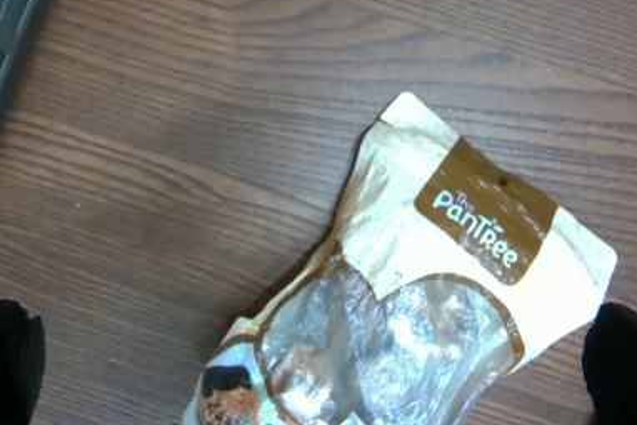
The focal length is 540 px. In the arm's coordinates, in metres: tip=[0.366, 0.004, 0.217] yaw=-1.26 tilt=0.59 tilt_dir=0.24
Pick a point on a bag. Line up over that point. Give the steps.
Bag: pixel (461, 277)
Going straight down, the gripper lands at: (275, 250)
Error right in the picture ≈ 0.097 m
Error up in the picture ≈ -0.012 m
Picture right, in the arm's axes = (cos(yaw), sin(yaw)) = (cos(-1.26), sin(-1.26)) = (0.306, -0.952)
Picture up, in the arm's axes = (-sin(yaw), cos(yaw)) = (0.952, 0.306)
Move = error right · picture right + error up · picture up = 0.097 · (0.306, -0.952) + (-0.012) · (0.952, 0.306) = (0.018, -0.096) m
Target = tip + move = (0.366, 0.004) + (0.018, -0.096) = (0.384, -0.092) m
Length of the move = √(0.018² + (-0.096)²) = 0.098 m
Lined up before moving (within 0.02 m)? 0.098 ≥ 0.02, so no
